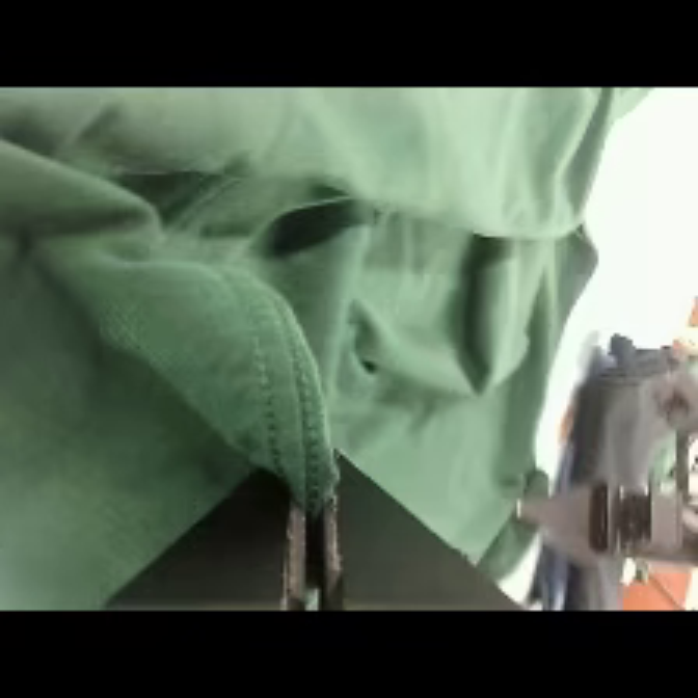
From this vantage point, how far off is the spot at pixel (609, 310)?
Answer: 69.9 cm.
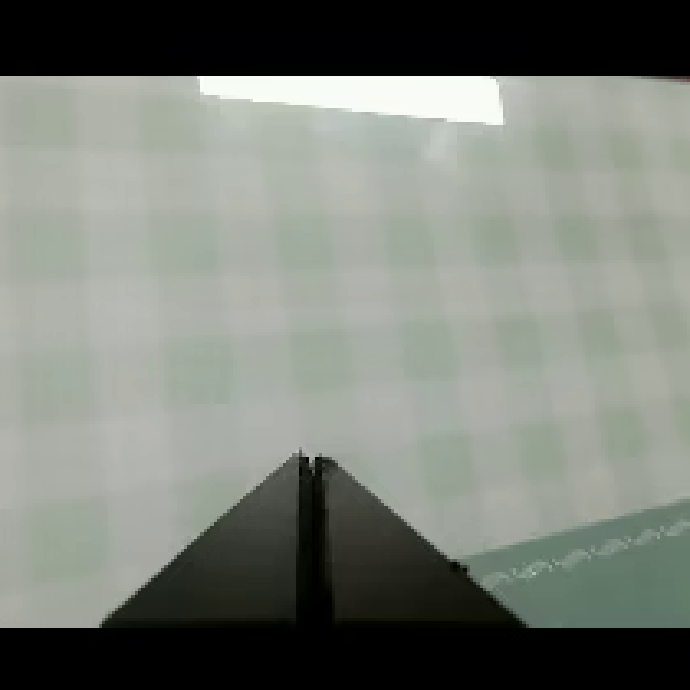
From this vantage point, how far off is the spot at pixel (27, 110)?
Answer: 43.5 cm.
